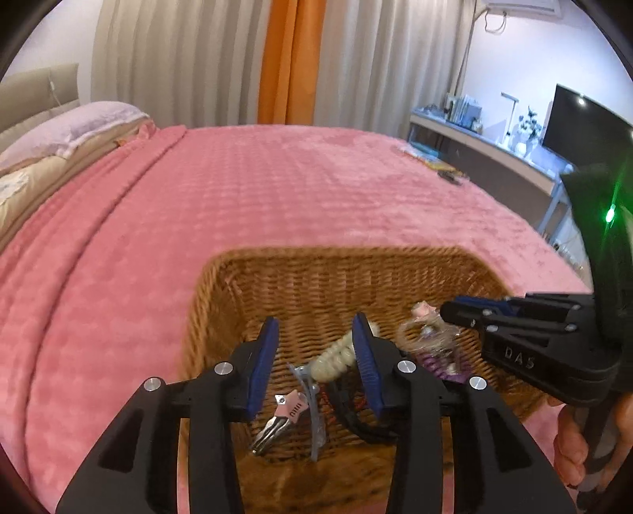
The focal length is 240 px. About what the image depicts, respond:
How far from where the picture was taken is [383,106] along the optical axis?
5.428 feet

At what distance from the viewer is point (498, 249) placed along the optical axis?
38.4 centimetres

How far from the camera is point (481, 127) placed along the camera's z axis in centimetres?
150.0

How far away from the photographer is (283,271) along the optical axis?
0.672 feet

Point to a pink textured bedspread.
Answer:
(237,198)

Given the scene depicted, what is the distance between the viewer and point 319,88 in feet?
4.869

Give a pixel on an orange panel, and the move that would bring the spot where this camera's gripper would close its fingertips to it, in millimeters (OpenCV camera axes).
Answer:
(293, 59), offset (-161, -1449, 1134)

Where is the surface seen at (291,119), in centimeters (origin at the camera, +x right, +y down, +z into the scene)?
(-18.3, -104.2, 156.3)

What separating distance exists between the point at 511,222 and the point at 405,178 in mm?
351

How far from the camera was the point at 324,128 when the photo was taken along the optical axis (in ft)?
3.510

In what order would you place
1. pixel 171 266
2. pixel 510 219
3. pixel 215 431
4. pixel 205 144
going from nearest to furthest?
pixel 215 431 < pixel 171 266 < pixel 510 219 < pixel 205 144

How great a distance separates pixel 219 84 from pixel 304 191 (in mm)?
1490

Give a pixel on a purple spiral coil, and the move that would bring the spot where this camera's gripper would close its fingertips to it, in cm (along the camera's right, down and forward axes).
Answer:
(436, 363), offset (9.3, 4.4, 2.9)

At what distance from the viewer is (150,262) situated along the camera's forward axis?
0.251 meters

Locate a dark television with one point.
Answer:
[582, 127]

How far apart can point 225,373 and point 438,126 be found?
196.3 cm

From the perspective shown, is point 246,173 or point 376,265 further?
point 246,173

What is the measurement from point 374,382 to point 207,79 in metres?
1.857

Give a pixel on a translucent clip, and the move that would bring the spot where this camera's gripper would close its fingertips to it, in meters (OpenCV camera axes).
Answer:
(313, 399), offset (-0.002, 0.058, 0.014)

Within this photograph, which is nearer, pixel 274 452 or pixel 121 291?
pixel 274 452

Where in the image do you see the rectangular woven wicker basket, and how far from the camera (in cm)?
(328, 273), 21.4 cm

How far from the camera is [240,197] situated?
1.312 ft

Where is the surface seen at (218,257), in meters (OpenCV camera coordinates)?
(-0.078, -0.004, 0.185)
